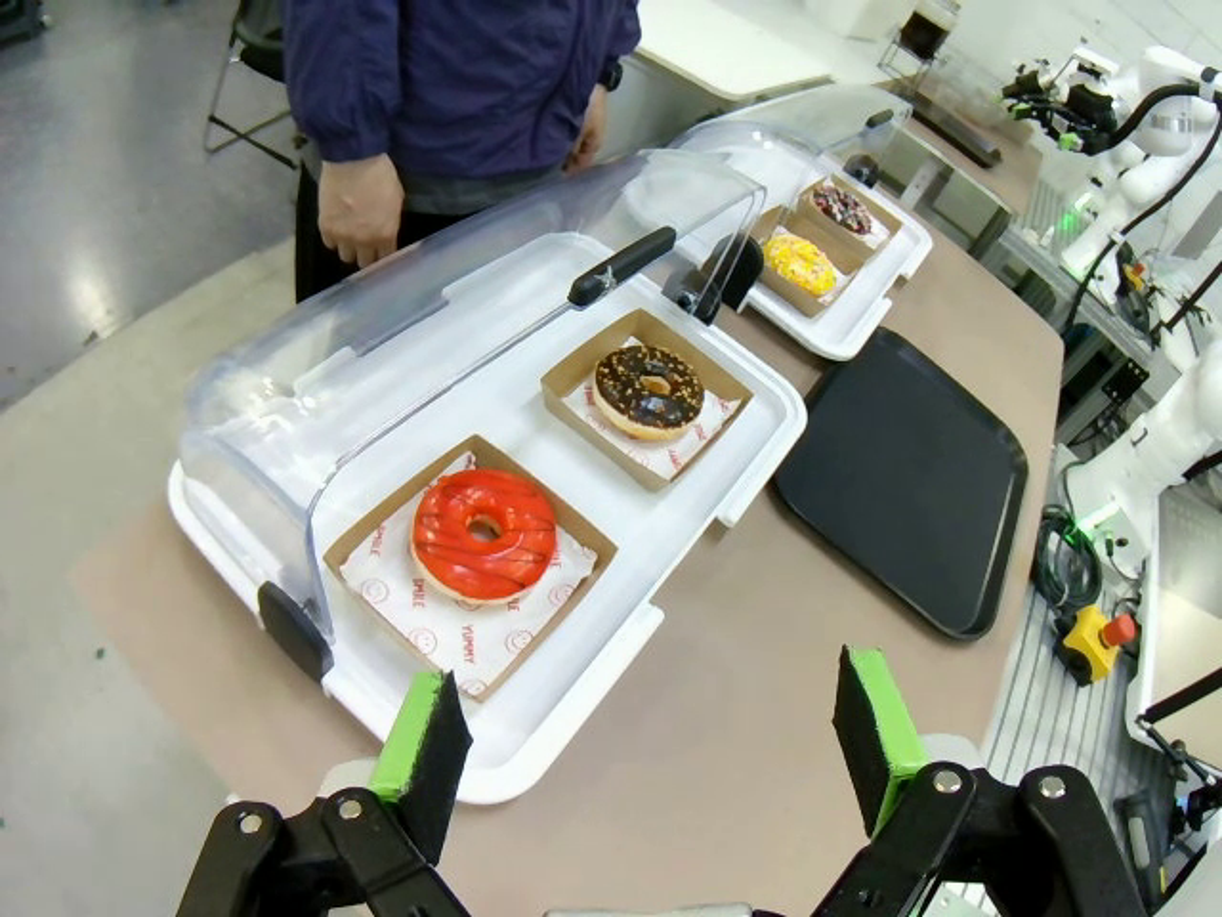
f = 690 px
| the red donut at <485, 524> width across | 9.1 centimeters |
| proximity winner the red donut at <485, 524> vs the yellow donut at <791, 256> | the red donut |
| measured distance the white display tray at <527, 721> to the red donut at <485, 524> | 12.9 centimeters |
